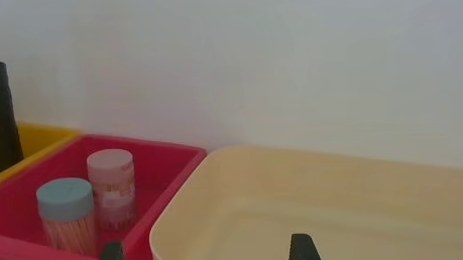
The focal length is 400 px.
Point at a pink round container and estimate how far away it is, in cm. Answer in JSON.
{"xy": [109, 165], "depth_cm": 41.2}
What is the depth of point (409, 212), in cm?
43.2
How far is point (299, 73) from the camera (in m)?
0.42
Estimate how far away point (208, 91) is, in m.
0.47
